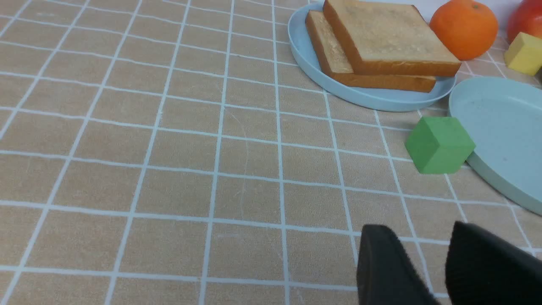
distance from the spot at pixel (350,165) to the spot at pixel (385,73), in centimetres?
Roughly 11.3 centimetres in a straight line.
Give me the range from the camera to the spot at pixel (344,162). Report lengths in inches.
11.8 inches or so.
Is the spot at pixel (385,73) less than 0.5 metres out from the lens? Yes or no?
Yes.
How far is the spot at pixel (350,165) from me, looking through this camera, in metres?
Its depth is about 0.298 metres.
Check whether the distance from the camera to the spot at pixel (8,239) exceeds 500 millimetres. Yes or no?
No.
